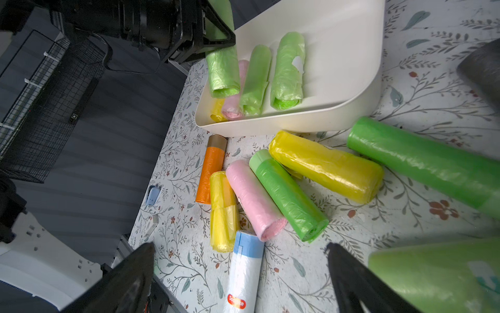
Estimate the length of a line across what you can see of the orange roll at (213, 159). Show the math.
True size ~ 14.6 cm
Opposite edges: (204, 203), (219, 135)
Size in the image = sqrt((219 - 204)**2 + (203 - 135)**2) = 70 px
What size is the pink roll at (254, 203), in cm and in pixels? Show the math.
True size ~ 13.5 cm
Opposite edges: (228, 166), (276, 234)
Size in the image = sqrt((276 - 228)**2 + (234 - 166)**2) = 83 px
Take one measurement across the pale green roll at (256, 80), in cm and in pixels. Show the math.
True size ~ 15.1 cm
Opposite edges: (248, 115), (265, 46)
Size in the image = sqrt((265 - 248)**2 + (115 - 46)**2) = 71 px
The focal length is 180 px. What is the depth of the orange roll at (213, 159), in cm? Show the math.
Distance from the camera = focal length * true size / size in the image = 180 * 14.6 / 70 = 37.5 cm
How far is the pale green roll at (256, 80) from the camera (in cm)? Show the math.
Distance from the camera = focal length * true size / size in the image = 180 * 15.1 / 71 = 38.3 cm
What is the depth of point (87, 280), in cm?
33.0
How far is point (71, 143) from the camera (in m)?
0.560
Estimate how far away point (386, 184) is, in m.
0.213
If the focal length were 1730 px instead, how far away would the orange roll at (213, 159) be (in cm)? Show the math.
Distance from the camera = focal length * true size / size in the image = 1730 * 14.6 / 70 = 360.8 cm
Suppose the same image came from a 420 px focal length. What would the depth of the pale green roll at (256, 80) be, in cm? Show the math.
Distance from the camera = focal length * true size / size in the image = 420 * 15.1 / 71 = 89.3 cm
